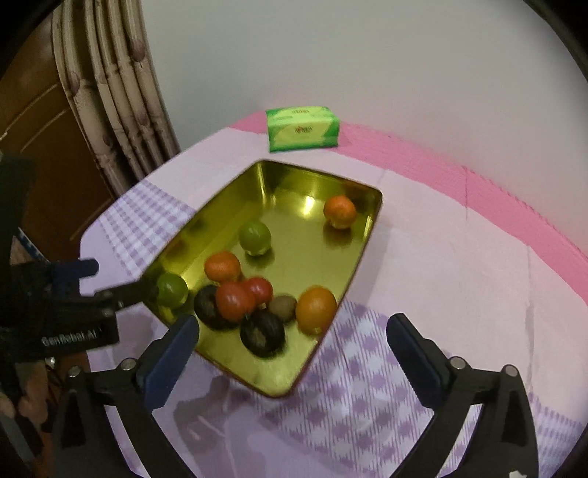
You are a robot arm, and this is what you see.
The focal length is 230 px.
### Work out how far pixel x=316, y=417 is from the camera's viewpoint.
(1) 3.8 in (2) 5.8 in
(2)

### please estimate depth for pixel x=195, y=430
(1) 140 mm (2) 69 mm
(1)

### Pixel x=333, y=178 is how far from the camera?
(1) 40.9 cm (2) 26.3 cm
(2)

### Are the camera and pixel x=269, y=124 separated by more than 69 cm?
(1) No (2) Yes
(1)

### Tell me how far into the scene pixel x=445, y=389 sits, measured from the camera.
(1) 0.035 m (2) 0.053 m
(2)

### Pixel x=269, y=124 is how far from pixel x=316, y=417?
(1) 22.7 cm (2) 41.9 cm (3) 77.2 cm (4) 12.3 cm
(2)

